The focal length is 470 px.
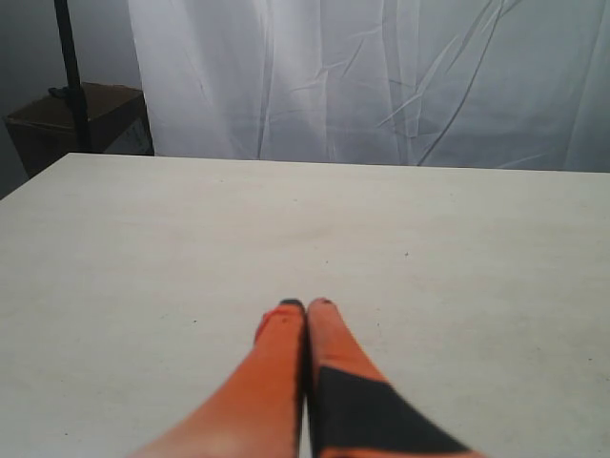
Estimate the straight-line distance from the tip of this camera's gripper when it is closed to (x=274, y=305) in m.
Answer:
0.307

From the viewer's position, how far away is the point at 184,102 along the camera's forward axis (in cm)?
80.1

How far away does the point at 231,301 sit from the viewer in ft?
1.393

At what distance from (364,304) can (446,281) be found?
89 millimetres

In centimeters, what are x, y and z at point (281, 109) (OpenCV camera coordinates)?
(-3.7, -17.0, 80.8)

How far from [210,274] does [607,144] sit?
0.697 metres

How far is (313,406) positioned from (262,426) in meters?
0.032

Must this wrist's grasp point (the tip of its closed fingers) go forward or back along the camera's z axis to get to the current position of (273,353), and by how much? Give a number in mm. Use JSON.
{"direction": "back", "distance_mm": 32}

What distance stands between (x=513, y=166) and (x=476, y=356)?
539 mm

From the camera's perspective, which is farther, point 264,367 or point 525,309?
point 525,309

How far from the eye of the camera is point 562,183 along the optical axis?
25.26 inches

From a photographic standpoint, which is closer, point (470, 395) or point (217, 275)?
point (470, 395)

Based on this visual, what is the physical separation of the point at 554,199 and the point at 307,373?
0.590 metres

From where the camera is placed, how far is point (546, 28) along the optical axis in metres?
0.710

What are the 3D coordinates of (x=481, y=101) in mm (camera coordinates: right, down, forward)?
(293, -174, 775)

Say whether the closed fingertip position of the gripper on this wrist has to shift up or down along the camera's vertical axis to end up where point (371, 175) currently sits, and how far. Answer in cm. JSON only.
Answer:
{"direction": "up", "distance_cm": 7.8}

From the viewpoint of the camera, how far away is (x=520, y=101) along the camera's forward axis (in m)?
0.766

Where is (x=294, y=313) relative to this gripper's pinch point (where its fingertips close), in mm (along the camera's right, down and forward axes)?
(-4, -8, -13)

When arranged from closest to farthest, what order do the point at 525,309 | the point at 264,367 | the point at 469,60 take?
the point at 264,367, the point at 525,309, the point at 469,60

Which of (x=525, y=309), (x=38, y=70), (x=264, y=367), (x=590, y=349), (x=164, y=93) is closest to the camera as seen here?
(x=264, y=367)

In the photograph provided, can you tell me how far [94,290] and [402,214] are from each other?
345mm

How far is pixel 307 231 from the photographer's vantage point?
1.739ft

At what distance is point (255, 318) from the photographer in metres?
0.406

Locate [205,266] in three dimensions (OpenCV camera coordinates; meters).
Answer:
(-0.098, 0.059, 0.470)

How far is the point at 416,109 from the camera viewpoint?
0.796 m

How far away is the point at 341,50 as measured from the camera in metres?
0.760
